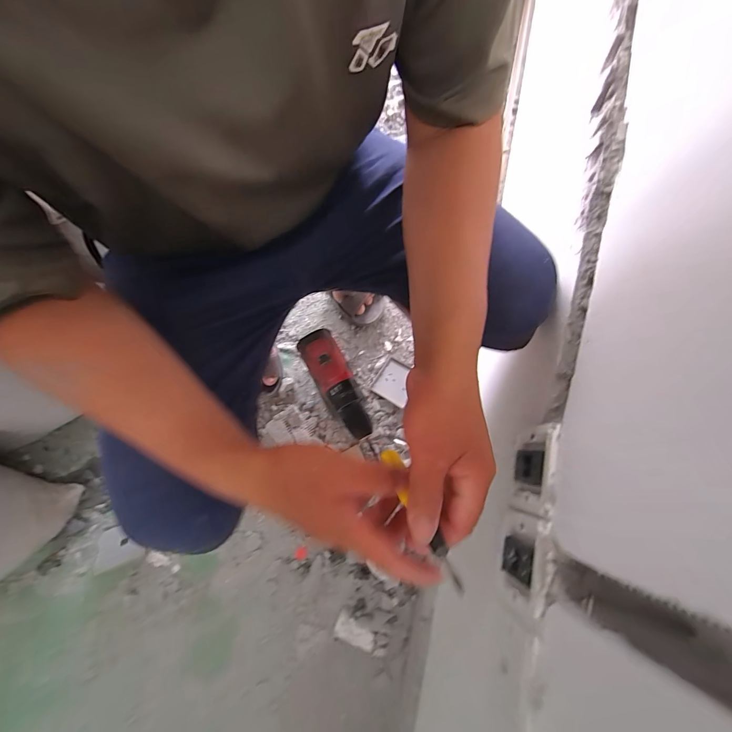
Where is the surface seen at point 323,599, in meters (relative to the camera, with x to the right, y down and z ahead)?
(-0.075, 0.412, 0.583)

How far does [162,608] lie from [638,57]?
991 millimetres

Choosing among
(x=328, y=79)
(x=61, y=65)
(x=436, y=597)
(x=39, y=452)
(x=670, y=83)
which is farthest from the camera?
(x=39, y=452)

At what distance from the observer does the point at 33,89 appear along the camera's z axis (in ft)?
0.45

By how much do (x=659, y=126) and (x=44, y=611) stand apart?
3.496ft

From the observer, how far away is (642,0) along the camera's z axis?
0.35 metres

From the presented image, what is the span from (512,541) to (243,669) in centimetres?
52.9

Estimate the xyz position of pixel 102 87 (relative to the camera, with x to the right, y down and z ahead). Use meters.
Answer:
(-0.122, -0.130, 0.153)

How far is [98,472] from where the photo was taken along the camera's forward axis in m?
0.64

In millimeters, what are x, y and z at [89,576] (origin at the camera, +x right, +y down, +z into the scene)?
(-497, 377, 593)

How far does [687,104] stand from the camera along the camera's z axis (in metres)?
0.25

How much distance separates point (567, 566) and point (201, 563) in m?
0.60

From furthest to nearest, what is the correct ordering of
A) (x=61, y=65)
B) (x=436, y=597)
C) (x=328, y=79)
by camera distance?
(x=436, y=597) → (x=328, y=79) → (x=61, y=65)

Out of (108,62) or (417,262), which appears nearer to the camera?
(108,62)

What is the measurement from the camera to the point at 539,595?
26.9 centimetres

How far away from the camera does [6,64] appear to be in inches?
5.10

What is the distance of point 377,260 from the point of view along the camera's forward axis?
0.37 metres

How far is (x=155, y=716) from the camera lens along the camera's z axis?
52.5cm

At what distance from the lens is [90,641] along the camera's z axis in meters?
0.58

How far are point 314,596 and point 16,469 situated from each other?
0.59m

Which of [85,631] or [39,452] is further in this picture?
[39,452]

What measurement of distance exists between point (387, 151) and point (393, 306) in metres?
0.39

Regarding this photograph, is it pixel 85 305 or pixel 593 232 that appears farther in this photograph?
pixel 593 232
